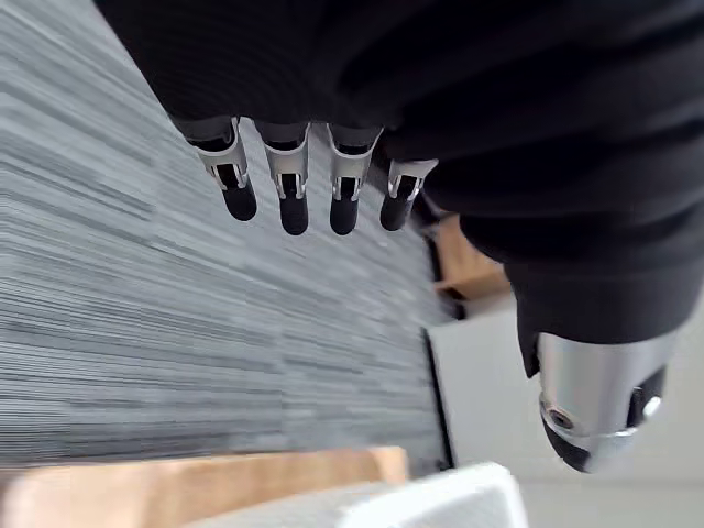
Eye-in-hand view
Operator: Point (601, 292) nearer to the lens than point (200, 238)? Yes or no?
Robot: Yes
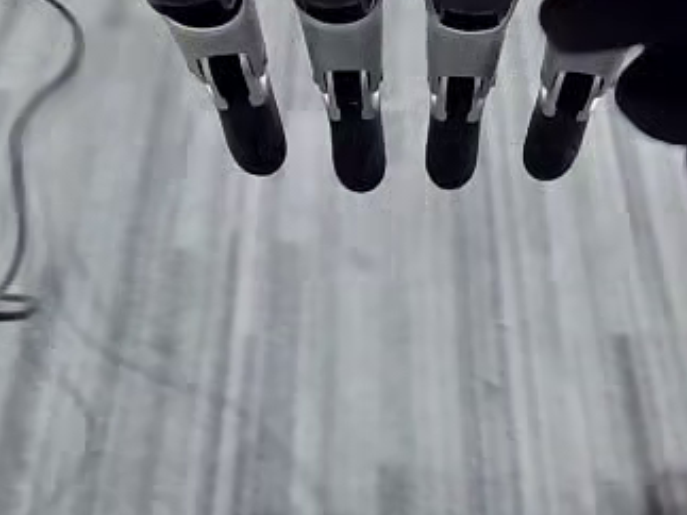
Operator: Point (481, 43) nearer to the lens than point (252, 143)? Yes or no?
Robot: Yes
